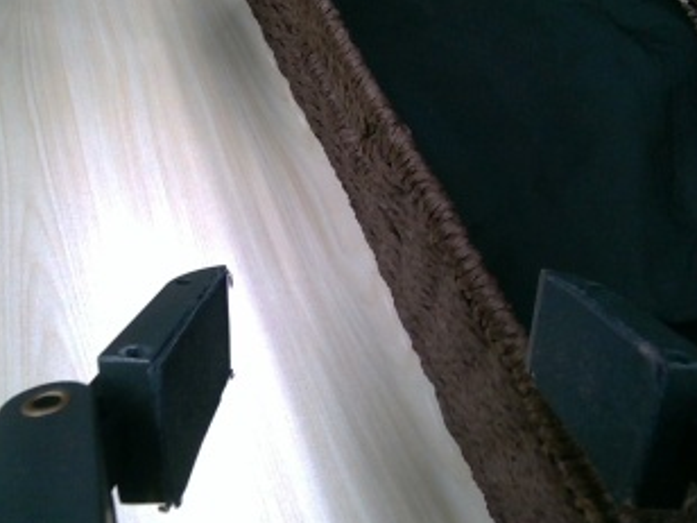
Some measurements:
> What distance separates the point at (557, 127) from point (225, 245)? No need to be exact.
about 18 centimeters
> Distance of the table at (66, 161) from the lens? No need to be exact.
about 29 centimeters
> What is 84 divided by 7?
84 divided by 7 is 12.
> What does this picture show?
It shows a gripper's dark fingers above a pale wood-grain surface, with a brown fuzzy strip and dark fabric on the right.
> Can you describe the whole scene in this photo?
Two dark gripper fingers reach in from the lower left and lower right over a pale surface with a wood grain. A strip of brown, fuzzy material with a stitched-looking edge runs diagonally across the view, and dark fabric fills the upper right. A bright patch of reflected light shows on the pale surface.
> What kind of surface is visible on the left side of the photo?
A pale, wood-grain surface
